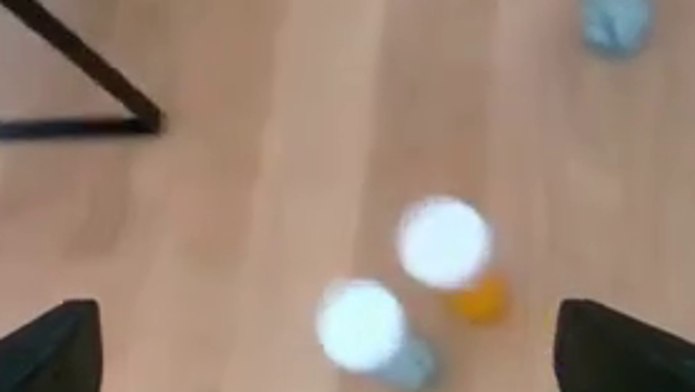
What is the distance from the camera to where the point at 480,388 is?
0.281 m

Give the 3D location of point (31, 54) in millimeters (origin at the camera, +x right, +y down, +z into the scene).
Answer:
(-166, -75, 410)

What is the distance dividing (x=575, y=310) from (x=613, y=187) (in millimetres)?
198

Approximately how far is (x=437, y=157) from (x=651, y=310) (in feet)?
0.303

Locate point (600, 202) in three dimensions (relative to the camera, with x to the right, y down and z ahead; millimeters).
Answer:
(86, 2, 293)

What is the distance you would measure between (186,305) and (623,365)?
255 millimetres

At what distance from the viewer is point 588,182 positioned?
0.297 m

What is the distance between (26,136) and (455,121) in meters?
0.211

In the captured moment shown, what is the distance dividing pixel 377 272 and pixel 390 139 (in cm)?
5.5

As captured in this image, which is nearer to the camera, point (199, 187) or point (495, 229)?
point (495, 229)

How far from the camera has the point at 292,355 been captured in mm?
305

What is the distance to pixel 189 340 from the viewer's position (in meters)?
0.321

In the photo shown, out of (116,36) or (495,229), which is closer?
(495,229)

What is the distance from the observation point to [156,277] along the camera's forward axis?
1.103ft

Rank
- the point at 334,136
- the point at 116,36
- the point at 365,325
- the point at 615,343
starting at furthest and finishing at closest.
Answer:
1. the point at 116,36
2. the point at 334,136
3. the point at 365,325
4. the point at 615,343

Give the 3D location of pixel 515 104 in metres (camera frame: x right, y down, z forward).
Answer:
(0.062, -0.034, 0.316)

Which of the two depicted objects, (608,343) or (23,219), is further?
(23,219)

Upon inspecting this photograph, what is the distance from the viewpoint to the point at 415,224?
245mm

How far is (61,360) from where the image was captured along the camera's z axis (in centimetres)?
8.6

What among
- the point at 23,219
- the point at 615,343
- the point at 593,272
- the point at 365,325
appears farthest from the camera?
the point at 23,219

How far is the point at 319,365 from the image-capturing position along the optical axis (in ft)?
0.987

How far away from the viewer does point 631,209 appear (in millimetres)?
289

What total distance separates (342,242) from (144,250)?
8.9 centimetres
